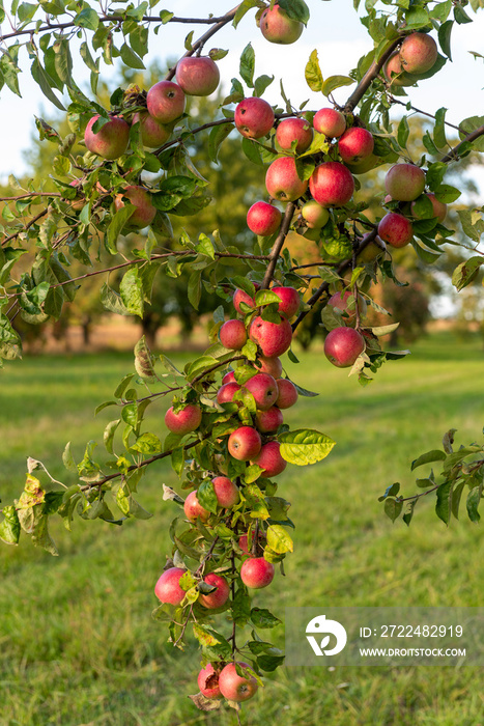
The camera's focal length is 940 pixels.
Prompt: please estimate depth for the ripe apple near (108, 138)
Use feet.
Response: Its depth is about 4.6 feet.

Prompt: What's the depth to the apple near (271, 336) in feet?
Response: 4.8 feet.

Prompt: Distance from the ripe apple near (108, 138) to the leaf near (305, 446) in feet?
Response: That's roughly 1.8 feet.

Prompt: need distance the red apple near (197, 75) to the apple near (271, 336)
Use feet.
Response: Approximately 1.4 feet.

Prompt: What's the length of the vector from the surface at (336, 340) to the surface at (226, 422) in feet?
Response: Close to 0.7 feet.

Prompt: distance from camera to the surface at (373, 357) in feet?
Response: About 5.1 feet from the camera.

